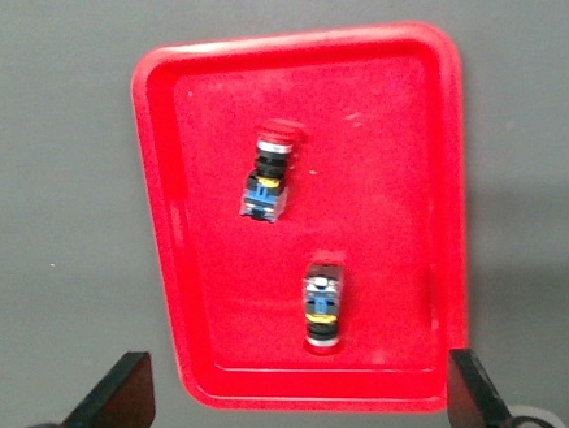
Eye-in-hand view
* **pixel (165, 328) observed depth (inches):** 20
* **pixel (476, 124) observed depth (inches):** 16
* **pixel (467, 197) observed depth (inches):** 16
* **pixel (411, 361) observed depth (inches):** 18
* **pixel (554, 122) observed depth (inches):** 15
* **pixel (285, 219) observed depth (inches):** 18
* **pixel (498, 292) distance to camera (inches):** 17
